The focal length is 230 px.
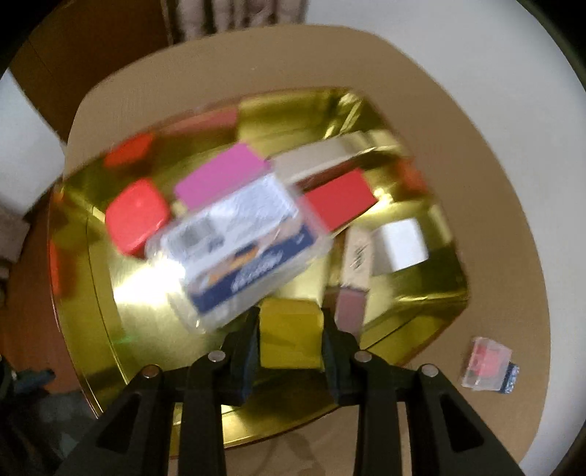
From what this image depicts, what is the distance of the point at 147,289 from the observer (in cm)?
13.0

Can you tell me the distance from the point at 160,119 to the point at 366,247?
0.208 meters

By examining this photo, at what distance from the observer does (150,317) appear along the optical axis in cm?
12.7

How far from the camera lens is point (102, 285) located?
12.5 cm

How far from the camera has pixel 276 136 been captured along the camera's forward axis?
0.549 ft

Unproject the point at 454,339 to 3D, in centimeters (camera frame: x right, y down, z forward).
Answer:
(15.2, 8.1, 15.6)

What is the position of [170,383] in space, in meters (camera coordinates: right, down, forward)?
(-0.044, 0.048, 0.063)

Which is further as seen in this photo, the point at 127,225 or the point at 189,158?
the point at 189,158

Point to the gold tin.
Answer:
(147,293)

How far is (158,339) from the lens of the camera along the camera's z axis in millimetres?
125

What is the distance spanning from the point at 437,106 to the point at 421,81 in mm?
58

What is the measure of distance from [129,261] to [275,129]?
15.1 cm

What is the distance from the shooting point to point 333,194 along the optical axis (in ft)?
0.467

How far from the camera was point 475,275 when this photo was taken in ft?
0.577

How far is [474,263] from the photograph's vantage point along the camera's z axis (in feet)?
0.587

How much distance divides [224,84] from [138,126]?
0.311 feet

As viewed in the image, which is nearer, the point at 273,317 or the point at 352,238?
the point at 273,317

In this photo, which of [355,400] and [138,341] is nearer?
[355,400]
